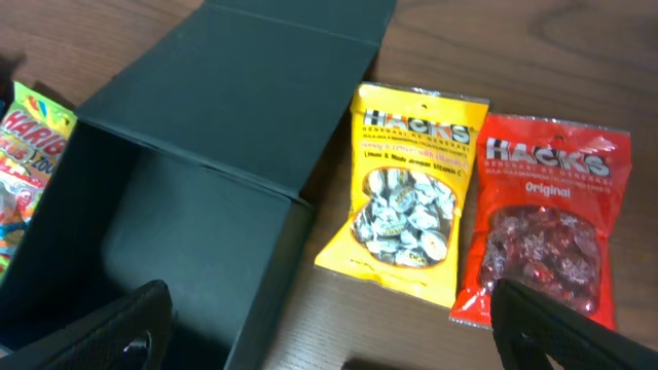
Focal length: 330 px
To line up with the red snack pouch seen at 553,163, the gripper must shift right.
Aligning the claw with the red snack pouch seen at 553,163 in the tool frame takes 0.174 m to the right and 0.021 m down.
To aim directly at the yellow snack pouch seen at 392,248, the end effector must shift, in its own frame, down.
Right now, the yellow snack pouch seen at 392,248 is 0.175 m from the gripper tips.
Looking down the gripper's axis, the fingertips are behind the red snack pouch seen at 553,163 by 0.167 m.
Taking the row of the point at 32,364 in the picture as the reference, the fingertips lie above it.
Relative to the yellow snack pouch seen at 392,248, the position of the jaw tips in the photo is lower.
